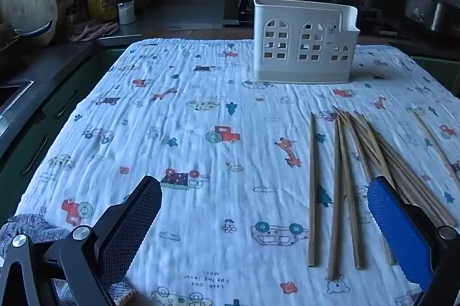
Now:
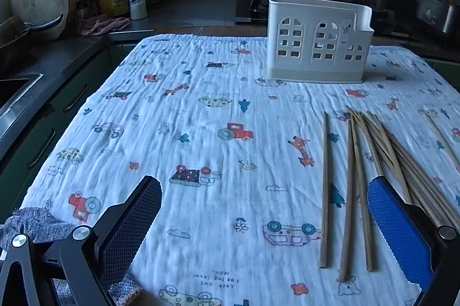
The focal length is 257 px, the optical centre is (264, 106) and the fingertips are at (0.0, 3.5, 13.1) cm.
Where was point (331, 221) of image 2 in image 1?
[318, 220]
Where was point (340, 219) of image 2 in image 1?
[328, 219]
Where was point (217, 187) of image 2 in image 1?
[205, 190]
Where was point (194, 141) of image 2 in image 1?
[182, 144]
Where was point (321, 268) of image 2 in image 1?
[310, 267]
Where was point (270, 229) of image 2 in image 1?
[259, 229]
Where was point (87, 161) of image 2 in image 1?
[78, 167]
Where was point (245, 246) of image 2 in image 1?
[234, 247]
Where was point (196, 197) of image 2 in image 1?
[185, 200]
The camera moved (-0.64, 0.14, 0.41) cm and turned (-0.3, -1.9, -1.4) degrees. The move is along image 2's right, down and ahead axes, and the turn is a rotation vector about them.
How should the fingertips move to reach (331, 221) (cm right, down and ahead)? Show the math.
Same point in image 1: (318, 220)
Lens distortion: too large to triangulate
Depth by eye ≈ 23.0 cm
Right of the camera ≈ 6.6 cm
Down from the camera ≈ 11.4 cm
From the fingertips = (right, down, depth) − fingertips = (6.6, 11.4, 23.0) − (0.0, 3.5, 13.1) = (6.6, 7.9, 9.9) cm
Would the fingertips close on that exact spot? no
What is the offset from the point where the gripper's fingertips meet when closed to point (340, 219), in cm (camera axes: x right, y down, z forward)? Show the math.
Same point in image 1: (328, 219)
Lens distortion: too large to triangulate
Depth by eye ≈ 23.2 cm
Right of the camera ≈ 7.6 cm
Down from the camera ≈ 11.4 cm
From the fingertips = (right, down, depth) − fingertips = (7.6, 11.4, 23.2) − (0.0, 3.5, 13.1) = (7.6, 7.9, 10.1) cm
Would the fingertips close on that exact spot? no
